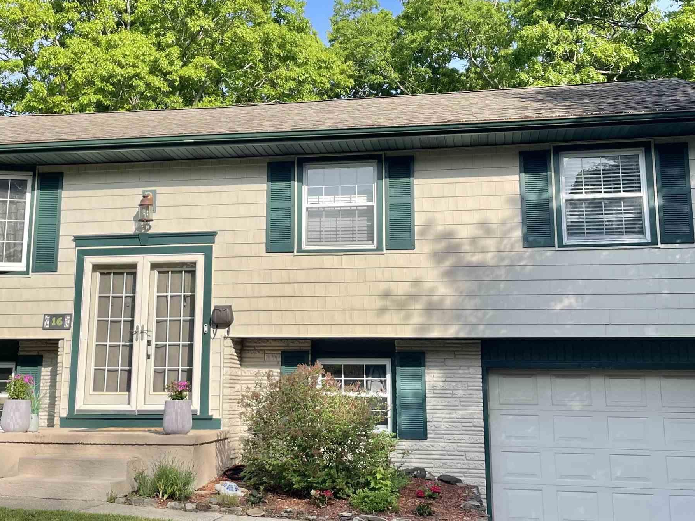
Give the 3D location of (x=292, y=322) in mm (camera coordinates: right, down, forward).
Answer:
(-739, 817, 10281)

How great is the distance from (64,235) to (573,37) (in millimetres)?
11188

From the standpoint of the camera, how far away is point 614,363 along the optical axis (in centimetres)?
1017

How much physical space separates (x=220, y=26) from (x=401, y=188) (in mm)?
11653

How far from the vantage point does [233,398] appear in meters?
10.4

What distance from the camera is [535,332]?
989 cm

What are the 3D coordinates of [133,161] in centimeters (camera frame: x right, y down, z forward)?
(-304, -141, 1083)

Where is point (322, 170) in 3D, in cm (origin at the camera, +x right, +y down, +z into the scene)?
(-35, -124, 1072)

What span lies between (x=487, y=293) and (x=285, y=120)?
3829mm

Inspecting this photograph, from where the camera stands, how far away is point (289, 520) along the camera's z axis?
7.48 metres

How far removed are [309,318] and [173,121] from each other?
4.25 metres

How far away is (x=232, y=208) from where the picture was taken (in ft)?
35.0

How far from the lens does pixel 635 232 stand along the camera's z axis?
10072 mm

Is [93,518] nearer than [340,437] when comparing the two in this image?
Yes

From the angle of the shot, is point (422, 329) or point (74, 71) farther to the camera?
point (74, 71)

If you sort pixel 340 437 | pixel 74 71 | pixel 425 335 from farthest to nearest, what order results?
pixel 74 71, pixel 425 335, pixel 340 437

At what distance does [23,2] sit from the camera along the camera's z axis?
764 inches

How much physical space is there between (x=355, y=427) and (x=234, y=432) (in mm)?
2497

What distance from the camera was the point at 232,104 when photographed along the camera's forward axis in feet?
61.3

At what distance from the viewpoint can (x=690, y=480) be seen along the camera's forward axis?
10.1 m

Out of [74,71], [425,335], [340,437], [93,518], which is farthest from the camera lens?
[74,71]

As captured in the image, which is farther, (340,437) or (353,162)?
(353,162)

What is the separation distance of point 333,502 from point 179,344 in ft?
10.9
